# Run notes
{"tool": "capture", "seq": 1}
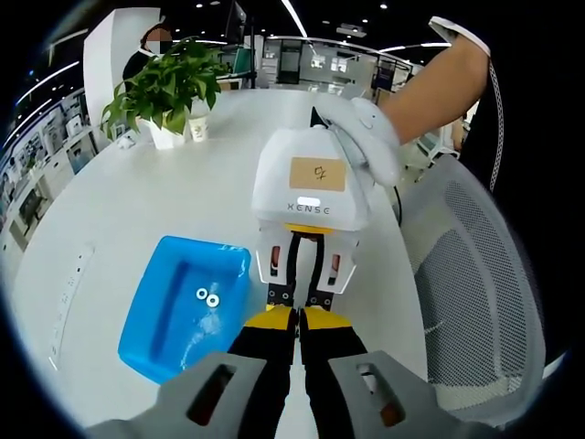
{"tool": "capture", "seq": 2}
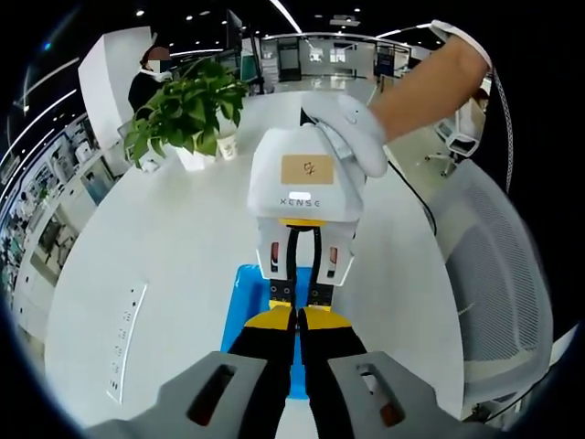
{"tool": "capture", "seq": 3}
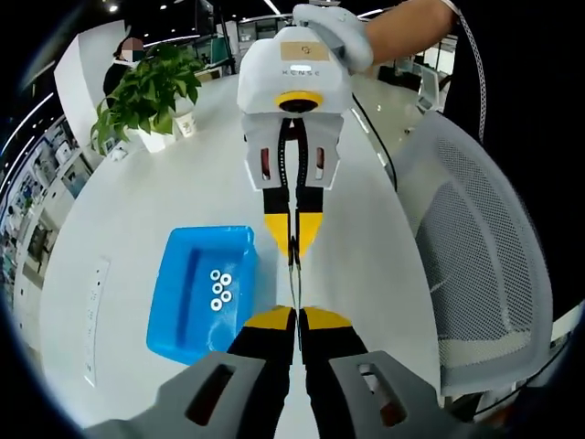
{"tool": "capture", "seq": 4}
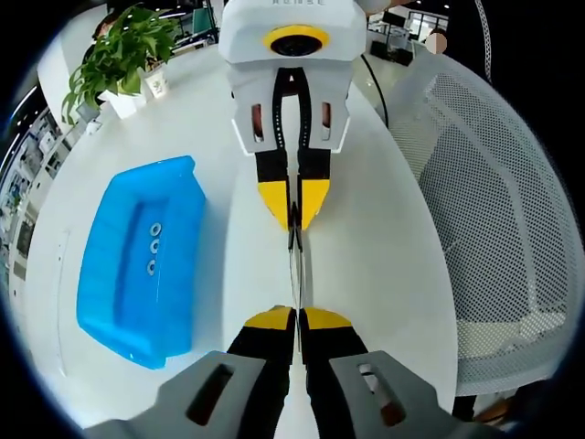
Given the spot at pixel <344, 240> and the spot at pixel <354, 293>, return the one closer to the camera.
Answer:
the spot at pixel <354, 293>
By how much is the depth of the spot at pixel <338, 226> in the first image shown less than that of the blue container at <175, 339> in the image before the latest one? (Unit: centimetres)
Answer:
8.3 cm
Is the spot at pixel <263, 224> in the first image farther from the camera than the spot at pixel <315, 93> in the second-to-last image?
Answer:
yes
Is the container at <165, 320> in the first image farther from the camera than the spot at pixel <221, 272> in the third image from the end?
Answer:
no
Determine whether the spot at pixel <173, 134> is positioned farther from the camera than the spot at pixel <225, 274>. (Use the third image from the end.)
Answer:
yes
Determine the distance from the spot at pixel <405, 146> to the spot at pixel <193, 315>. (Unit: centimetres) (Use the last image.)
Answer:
approximately 34.1 cm
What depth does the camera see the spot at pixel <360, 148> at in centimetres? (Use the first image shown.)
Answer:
approximately 9.2 cm
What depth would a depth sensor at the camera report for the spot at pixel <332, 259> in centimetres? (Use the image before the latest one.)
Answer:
approximately 25.0 cm
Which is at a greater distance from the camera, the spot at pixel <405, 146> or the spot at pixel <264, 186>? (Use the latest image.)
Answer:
the spot at pixel <405, 146>
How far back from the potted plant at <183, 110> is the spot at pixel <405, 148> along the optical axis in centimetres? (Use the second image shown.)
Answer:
approximately 170.3 cm
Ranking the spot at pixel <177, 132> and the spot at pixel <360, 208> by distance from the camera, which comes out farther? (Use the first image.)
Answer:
the spot at pixel <177, 132>
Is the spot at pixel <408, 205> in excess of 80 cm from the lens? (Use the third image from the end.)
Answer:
no
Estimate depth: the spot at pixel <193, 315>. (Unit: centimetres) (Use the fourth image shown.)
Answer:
approximately 12.8 cm
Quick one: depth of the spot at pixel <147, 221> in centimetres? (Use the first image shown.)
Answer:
approximately 27.8 cm
